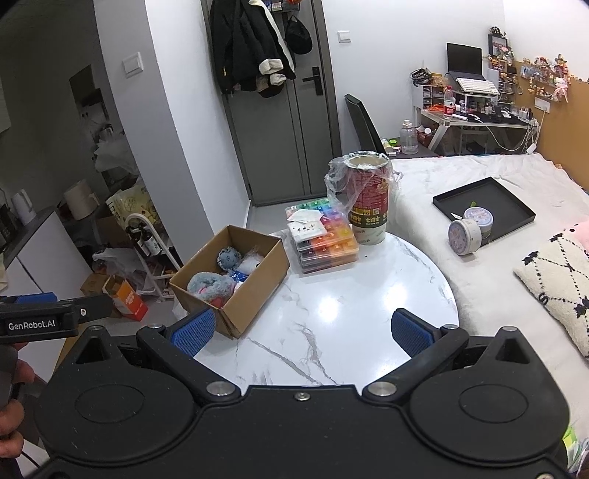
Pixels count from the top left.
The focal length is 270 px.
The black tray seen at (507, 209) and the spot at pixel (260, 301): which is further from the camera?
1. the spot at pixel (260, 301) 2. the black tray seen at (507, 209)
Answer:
2
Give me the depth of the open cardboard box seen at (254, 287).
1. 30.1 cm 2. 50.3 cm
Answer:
2
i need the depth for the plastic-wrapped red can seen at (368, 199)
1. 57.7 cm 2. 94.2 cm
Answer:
1
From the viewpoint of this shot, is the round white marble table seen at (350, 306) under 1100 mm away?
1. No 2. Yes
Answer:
2
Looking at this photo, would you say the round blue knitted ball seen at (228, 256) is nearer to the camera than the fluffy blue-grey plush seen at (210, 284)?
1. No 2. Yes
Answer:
1
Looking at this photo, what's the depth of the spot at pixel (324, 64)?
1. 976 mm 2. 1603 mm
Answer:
2
